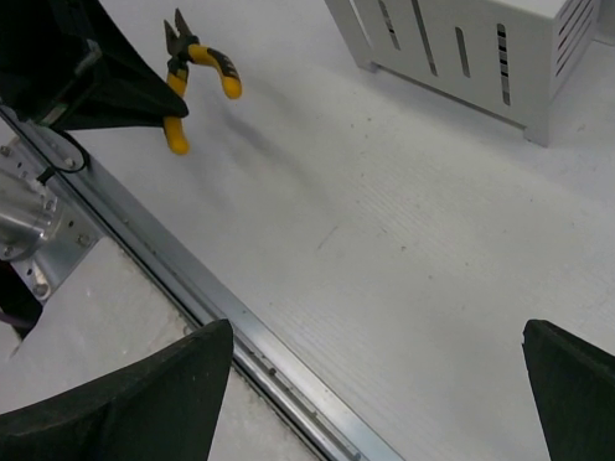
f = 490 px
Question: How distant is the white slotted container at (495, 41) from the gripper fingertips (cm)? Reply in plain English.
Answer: The distance separating the white slotted container at (495, 41) from the fingertips is 21.5 centimetres.

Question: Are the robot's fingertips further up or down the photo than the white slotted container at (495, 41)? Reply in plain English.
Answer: The robot's fingertips are further down in the photo.

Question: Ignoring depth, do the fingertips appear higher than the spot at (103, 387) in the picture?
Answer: Yes.

